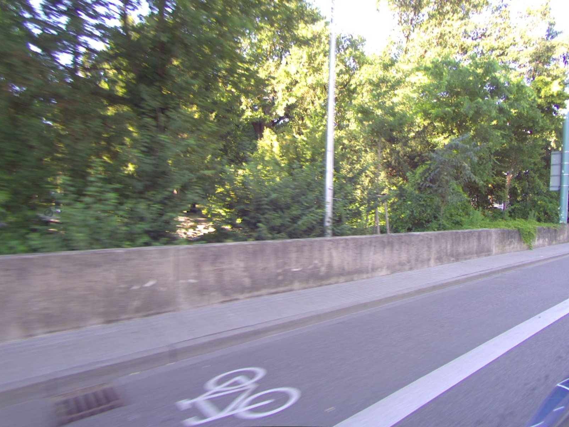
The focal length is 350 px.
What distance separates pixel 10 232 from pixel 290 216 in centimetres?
453

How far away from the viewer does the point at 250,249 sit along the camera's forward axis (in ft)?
17.0

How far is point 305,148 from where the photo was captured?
10.1m

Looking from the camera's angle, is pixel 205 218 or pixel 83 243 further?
pixel 205 218

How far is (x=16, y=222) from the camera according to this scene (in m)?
4.50

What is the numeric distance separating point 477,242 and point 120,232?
29.7ft

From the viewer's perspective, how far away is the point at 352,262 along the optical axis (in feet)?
21.6

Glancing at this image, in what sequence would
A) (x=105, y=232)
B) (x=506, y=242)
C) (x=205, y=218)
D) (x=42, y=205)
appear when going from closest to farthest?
(x=105, y=232)
(x=42, y=205)
(x=205, y=218)
(x=506, y=242)

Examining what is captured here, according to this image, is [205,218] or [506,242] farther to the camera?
[506,242]

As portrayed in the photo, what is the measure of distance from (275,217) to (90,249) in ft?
10.5

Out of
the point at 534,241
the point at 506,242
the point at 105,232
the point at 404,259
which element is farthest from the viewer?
the point at 534,241

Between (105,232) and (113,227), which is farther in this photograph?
(113,227)

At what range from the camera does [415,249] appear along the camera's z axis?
7.91 m

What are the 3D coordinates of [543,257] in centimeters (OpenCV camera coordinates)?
(763, 125, 1038)

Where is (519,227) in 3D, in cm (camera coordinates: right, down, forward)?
(776, 46, 1168)

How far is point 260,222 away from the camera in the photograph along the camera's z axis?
240 inches

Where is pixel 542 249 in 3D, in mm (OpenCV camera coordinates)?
(8625, 1177, 11814)

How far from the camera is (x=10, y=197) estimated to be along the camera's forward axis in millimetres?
4407

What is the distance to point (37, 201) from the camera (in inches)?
187

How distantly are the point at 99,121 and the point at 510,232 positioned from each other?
11.8 meters

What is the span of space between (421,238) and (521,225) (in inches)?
239

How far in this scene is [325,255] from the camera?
6155 mm

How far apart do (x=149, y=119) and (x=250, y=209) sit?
230cm
